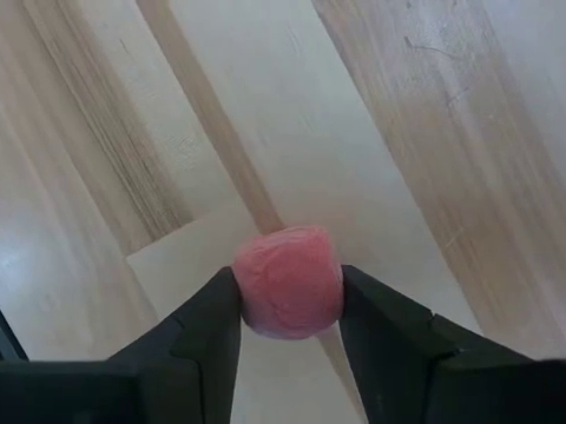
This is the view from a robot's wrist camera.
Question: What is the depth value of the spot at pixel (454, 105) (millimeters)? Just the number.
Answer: 107

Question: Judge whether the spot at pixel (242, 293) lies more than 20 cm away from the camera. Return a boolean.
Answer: false

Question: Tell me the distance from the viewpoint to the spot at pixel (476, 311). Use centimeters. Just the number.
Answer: 11.7

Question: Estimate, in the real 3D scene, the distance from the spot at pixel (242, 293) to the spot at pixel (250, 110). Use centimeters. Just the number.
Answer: 5.5

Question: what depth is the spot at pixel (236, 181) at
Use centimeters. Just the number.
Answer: 11.9

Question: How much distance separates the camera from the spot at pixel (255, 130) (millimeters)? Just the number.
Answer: 116

